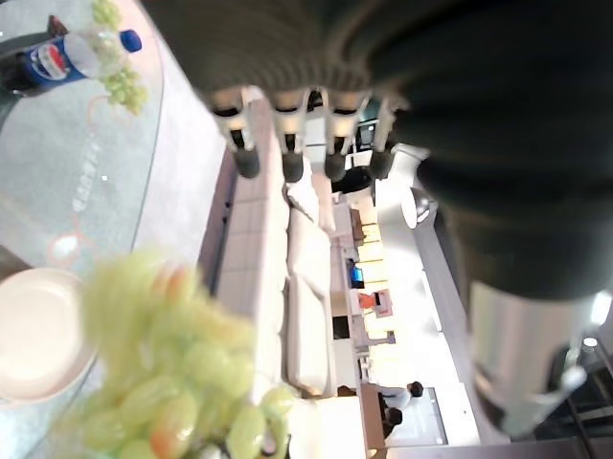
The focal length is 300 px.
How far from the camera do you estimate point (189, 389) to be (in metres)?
0.150

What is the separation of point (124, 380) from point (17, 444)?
1.577 ft

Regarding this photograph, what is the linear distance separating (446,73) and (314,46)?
26 mm

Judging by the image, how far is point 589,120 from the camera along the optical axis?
0.042 m

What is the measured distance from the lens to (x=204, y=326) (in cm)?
15.9

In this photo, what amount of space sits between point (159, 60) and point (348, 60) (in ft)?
3.457

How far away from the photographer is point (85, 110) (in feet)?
1.953

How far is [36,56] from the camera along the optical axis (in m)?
0.427

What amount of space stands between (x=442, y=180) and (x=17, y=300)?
59.1cm

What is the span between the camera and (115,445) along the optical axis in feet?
0.451

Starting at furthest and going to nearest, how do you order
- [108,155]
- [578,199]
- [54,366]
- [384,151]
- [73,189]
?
[108,155] → [73,189] → [54,366] → [384,151] → [578,199]

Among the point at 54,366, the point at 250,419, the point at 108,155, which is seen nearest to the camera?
the point at 250,419

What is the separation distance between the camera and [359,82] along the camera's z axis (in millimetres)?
71

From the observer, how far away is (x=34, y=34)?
47.9 centimetres

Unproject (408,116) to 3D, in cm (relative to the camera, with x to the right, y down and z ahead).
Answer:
(2.0, -2.8, 6.4)

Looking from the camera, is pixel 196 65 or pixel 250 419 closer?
pixel 196 65

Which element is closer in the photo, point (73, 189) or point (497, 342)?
point (497, 342)

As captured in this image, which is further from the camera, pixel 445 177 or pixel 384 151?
pixel 384 151

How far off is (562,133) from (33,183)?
668 mm

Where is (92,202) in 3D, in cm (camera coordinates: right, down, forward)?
(-44.1, -8.8, 59.1)

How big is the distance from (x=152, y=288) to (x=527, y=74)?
0.601ft

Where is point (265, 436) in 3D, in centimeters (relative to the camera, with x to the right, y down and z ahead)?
(-3.0, 12.1, 18.7)

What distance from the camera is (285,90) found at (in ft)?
0.274
